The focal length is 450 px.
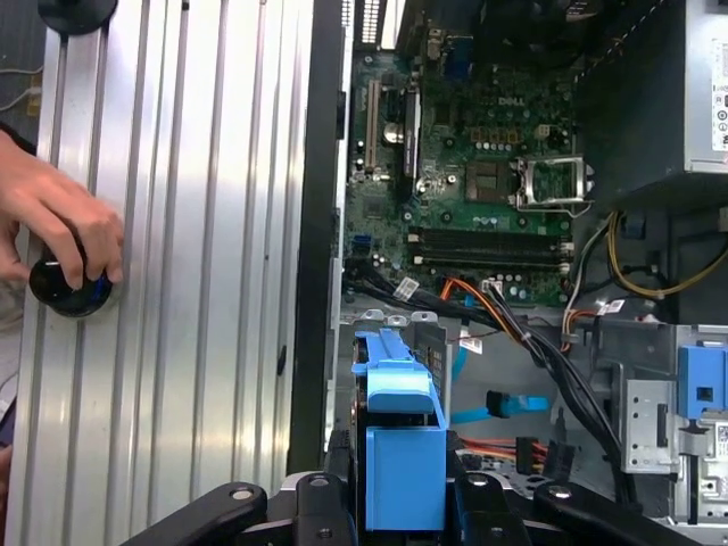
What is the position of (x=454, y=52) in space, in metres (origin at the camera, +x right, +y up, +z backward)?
(0.088, 0.214, -0.426)

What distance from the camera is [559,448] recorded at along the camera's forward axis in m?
0.28

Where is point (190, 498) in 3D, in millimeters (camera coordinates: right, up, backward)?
(-166, -215, -436)

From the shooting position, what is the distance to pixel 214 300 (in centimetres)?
44.8

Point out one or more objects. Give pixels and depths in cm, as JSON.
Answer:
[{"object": "disk", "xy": [398, 437], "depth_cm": 11.2}, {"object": "black knob", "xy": [67, 290], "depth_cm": 39.2}]

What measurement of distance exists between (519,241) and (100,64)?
460 millimetres

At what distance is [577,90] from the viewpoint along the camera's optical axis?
17.78 inches

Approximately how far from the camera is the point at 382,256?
436 millimetres

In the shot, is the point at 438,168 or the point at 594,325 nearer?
the point at 594,325

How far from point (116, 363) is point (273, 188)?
0.765 feet

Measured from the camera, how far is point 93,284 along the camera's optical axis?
0.41m

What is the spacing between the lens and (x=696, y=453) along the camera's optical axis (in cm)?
28.9

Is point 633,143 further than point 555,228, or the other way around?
point 555,228

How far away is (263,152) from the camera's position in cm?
45.7

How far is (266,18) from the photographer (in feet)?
1.53

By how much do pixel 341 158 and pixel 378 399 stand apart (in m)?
0.21

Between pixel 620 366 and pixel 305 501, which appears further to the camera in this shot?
pixel 620 366

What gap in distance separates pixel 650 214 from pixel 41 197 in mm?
571
